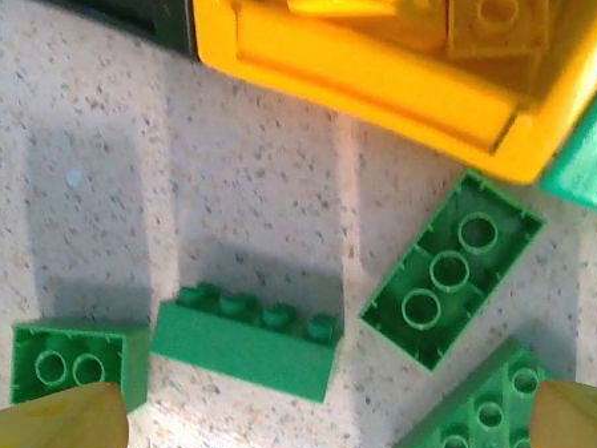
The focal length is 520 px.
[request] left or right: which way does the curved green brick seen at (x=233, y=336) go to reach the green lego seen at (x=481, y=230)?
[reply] Right.
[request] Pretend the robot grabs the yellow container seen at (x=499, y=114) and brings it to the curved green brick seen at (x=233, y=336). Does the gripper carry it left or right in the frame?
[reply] Left.
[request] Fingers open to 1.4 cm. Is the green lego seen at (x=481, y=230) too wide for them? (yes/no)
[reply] Yes.
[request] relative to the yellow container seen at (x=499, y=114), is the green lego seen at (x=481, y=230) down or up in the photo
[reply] Down.
